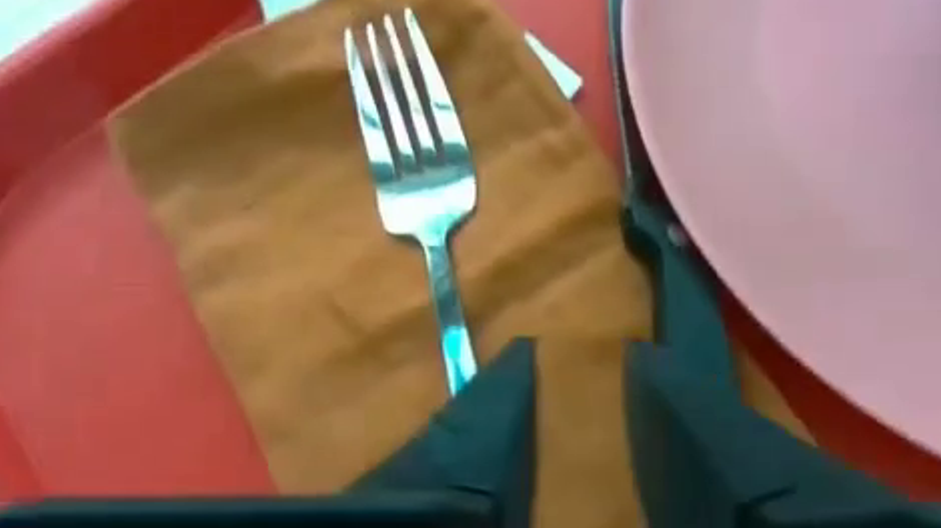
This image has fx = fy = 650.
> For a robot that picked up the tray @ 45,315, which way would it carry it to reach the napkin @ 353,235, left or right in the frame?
right
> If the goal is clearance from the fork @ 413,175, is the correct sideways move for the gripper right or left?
right
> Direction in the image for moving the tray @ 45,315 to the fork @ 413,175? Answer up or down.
up
